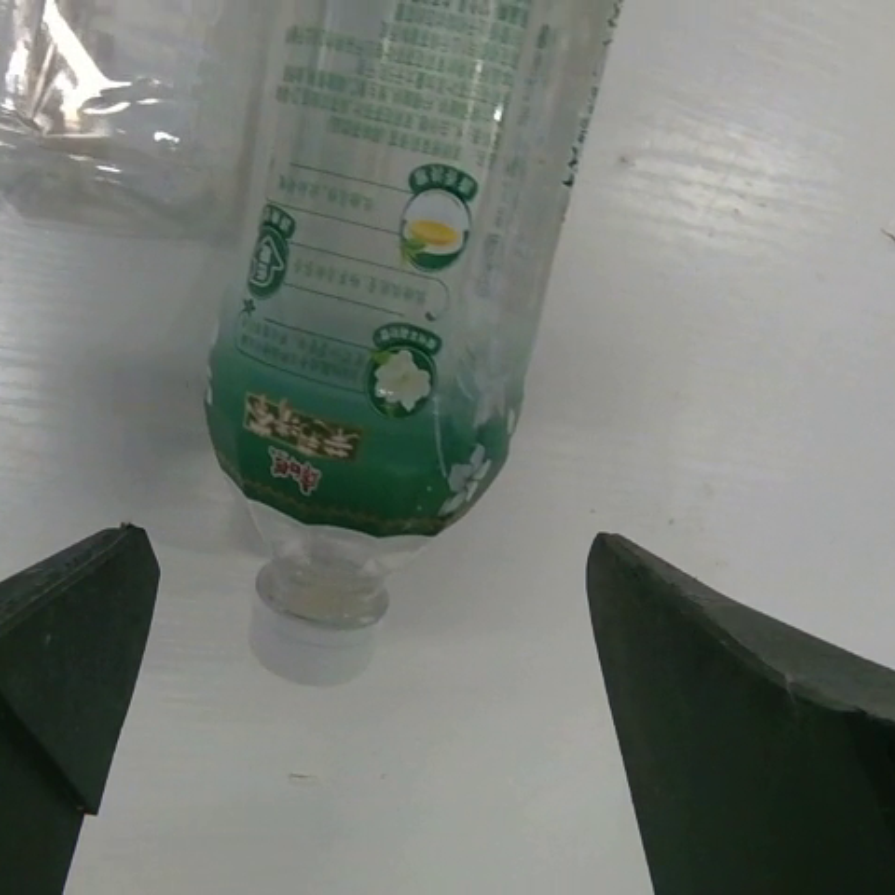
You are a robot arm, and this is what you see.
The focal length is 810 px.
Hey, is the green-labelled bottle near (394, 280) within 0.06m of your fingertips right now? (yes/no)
yes
